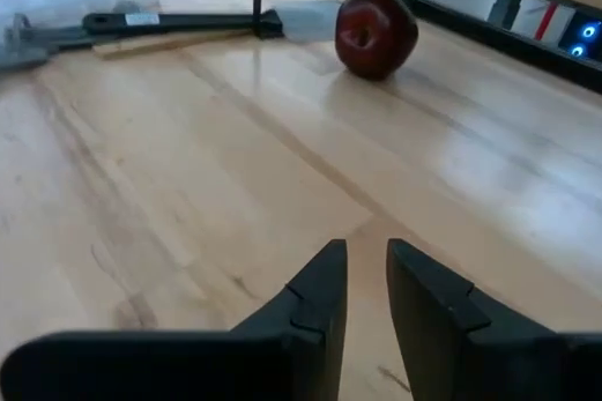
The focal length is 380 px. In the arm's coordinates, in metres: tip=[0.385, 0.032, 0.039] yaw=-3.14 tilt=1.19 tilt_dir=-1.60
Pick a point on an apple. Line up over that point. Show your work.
Apple: at (377, 35)
Where the gripper would land: (348, 345)
Gap right in the image ≈ 0.022 m
Gap up in the image ≈ 0.227 m
Image right, in the arm's axes = (cos(yaw), sin(yaw)) = (cos(-3.14), sin(-3.14)) = (-1.000, -0.002)
Image up, in the arm's axes = (-sin(yaw), cos(yaw)) = (0.002, -1.000)
Move = gap right × image right + gap up × image up = 0.022 × (-1.000, -0.002) + 0.227 × (0.002, -1.000) = (-0.022, -0.227) m
New position = tip + move = (0.385, 0.032) + (-0.022, -0.227) = (0.363, -0.195) m
Distance to move = √((-0.022)² + (-0.227)²) = 0.228 m
Lined up before moving (within 0.02 m)? 0.228 ≥ 0.02, so no
